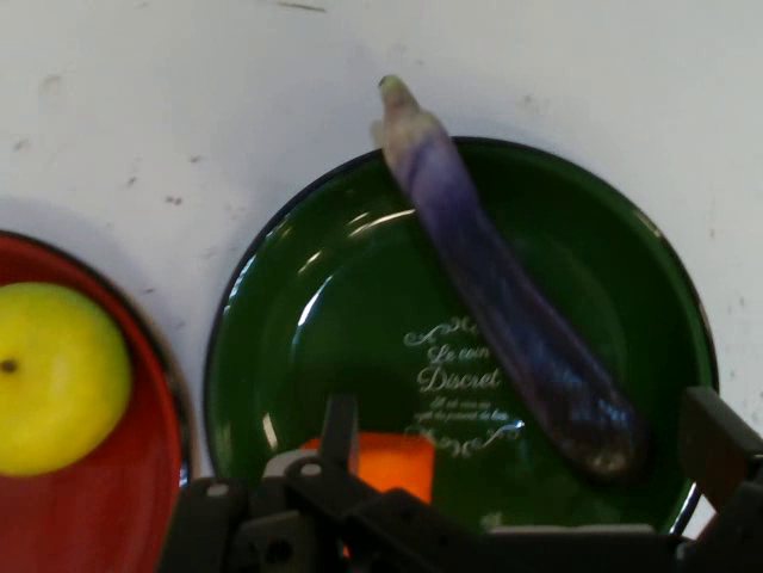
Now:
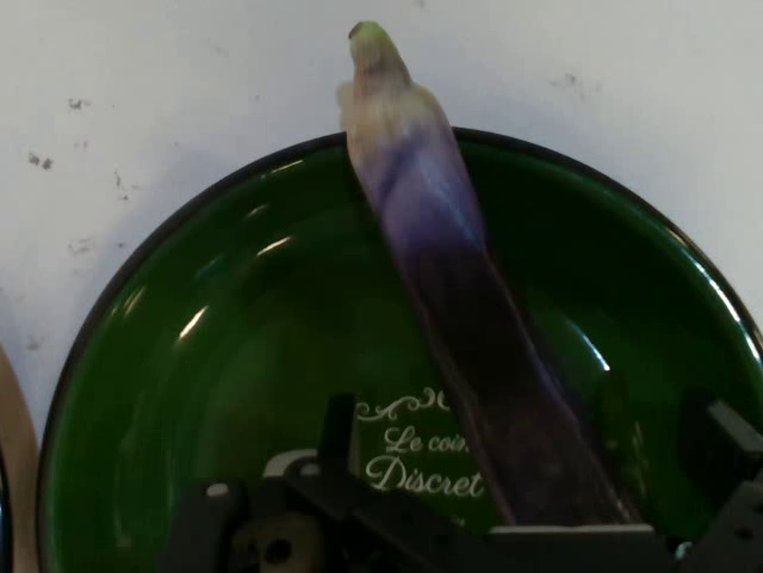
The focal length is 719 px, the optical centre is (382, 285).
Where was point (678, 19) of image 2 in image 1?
[597, 49]
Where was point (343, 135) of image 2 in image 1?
[380, 150]
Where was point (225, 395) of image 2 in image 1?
[317, 340]
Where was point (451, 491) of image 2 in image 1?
[477, 385]
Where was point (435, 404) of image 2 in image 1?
[460, 327]
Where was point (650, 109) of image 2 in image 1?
[585, 111]
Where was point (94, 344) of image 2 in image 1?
[230, 307]
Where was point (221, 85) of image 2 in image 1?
[289, 134]
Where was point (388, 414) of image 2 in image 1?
[428, 339]
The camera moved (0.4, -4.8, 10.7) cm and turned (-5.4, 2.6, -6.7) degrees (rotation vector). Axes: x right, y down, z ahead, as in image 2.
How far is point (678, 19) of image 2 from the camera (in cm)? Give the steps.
In image 1: (597, 49)
Lens distortion: small
Corrected for the turn = (597, 49) rotated by (5.4, -2.6, 6.7) degrees = (599, 1)
Shift in x = 599 − 678 = -79 px
Pixels from centre = 599 − 382 = 217 px
Depth = (focal length × move right − pixels from centre × move ahead) ÷ shift = (719 × 0.4 − 217 × 10.7) ÷ (-79) = (287.6 − 2321.9) ÷ (-79) = -2034.3 ÷ (-79) = 25.8 cm
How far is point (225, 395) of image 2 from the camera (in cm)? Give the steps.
In image 1: (317, 340)
Lens distortion: small
Corrected for the turn = (317, 340) rotated by (5.4, -2.6, 6.7) degrees = (282, 262)
Shift in y = 262 − 395 = -133 px
Pixels from centre = 262 − 285 = -23 px
Depth = (focal length × move down − pixels from centre × move ahead) ÷ shift = (719 × (-4.8) − (-23) × 10.7) ÷ (-133) = (-3451.2 − (-246.1)) ÷ (-133) = -3205.1 ÷ (-133) = 24.1 cm
